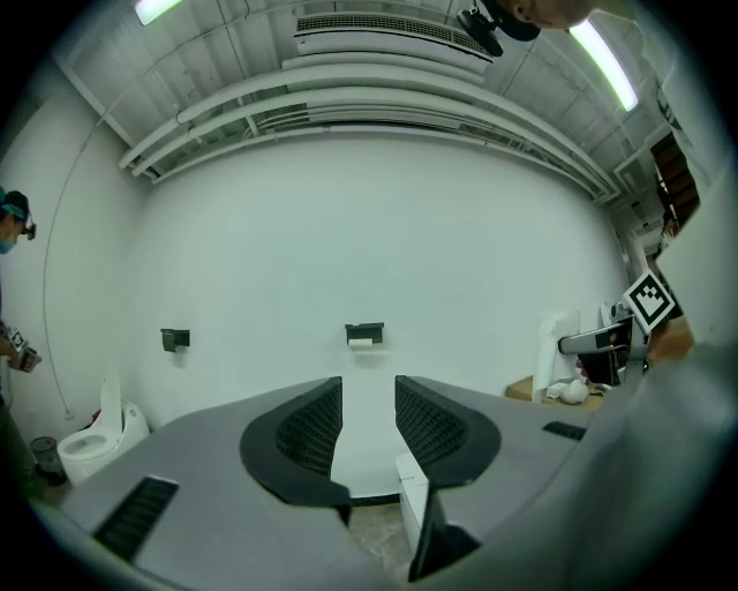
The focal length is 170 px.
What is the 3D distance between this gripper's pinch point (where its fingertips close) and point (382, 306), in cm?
79.0

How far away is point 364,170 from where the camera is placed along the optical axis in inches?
41.48

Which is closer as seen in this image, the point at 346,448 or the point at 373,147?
the point at 346,448

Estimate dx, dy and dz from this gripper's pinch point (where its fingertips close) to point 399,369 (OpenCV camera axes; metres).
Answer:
(0.142, 0.339, 0.742)

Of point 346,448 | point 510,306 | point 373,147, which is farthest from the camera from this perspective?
point 373,147

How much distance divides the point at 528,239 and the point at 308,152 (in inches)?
72.55

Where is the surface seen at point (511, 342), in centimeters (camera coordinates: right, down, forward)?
(91.1, 31.2, 92.7)

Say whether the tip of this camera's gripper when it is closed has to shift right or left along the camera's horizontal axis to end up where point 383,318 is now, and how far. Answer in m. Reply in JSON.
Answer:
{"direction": "right", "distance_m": 0.059}

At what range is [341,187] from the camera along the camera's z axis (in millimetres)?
1016

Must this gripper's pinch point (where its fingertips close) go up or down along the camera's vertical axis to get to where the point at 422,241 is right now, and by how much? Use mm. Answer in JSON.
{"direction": "up", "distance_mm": 362}

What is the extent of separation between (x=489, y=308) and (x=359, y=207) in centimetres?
101.2

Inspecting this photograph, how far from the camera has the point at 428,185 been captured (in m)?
1.070

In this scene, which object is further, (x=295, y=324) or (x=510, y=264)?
(x=510, y=264)

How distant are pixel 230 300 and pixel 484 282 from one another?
5.041 ft

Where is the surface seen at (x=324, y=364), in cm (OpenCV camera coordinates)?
(-23.2, 35.6, 83.3)

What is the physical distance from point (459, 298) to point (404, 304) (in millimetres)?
338

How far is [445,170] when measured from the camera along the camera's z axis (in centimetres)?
111.5

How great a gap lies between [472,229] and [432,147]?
0.821 metres

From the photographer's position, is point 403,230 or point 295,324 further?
point 403,230

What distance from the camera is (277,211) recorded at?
959mm

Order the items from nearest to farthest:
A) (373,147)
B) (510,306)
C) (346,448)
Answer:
1. (346,448)
2. (510,306)
3. (373,147)

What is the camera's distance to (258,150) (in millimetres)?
1051

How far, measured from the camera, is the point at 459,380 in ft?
2.840

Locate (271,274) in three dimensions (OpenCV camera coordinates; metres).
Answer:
(-0.550, -0.111, 0.892)

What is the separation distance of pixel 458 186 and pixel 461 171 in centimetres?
20.2

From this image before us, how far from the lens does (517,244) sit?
1.056 metres

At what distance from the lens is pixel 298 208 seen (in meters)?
0.971
